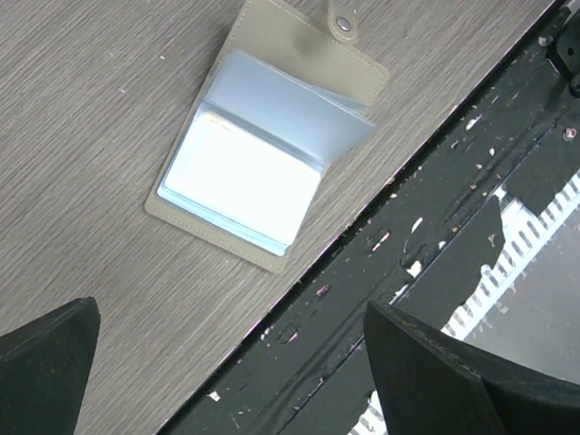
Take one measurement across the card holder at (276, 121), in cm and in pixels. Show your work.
True size ~ 10.1 cm
Opposite edges: (202, 88), (340, 157)
Size in the image = sqrt((340 - 202)**2 + (157 - 88)**2) = 154 px
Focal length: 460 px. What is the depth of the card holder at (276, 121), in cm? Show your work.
Depth = focal length * true size / size in the image = 460 * 10.1 / 154 = 30.2 cm
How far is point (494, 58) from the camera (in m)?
0.36
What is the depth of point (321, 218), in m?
0.33
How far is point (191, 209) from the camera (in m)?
0.30
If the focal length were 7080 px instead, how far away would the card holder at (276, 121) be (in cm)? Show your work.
Depth = focal length * true size / size in the image = 7080 * 10.1 / 154 = 464.3 cm
